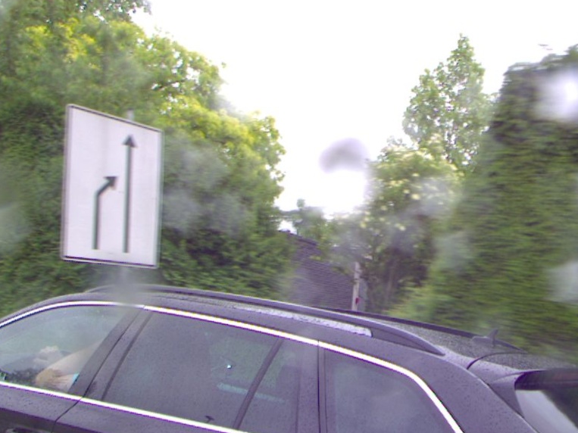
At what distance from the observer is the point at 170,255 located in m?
10.9

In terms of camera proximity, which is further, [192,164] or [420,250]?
[420,250]

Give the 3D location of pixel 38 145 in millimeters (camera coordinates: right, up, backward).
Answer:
(-3736, 977, -11993)

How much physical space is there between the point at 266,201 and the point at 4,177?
4.10 m

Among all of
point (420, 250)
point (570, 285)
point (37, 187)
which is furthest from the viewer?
point (420, 250)

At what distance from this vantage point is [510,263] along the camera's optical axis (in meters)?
6.02

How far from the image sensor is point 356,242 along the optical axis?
15.2 metres

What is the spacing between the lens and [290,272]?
1266 cm

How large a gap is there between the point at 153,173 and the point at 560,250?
16.5 ft

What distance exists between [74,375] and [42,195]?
26.0 feet

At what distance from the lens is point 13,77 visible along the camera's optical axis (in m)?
13.4

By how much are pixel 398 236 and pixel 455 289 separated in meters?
8.36

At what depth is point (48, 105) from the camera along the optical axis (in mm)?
12036

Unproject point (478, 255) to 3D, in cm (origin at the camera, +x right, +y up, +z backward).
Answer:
(163, -32, -627)

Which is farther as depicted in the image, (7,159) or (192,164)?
(7,159)

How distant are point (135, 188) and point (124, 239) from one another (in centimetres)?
62

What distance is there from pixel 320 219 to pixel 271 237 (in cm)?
85

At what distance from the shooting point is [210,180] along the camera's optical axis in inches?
472

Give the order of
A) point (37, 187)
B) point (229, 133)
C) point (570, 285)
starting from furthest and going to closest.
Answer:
point (229, 133), point (37, 187), point (570, 285)

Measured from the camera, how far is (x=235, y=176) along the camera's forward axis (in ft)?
38.8

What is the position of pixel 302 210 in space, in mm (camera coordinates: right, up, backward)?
(250, 76, -12345)

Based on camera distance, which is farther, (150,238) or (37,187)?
(37,187)

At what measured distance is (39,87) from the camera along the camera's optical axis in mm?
12437
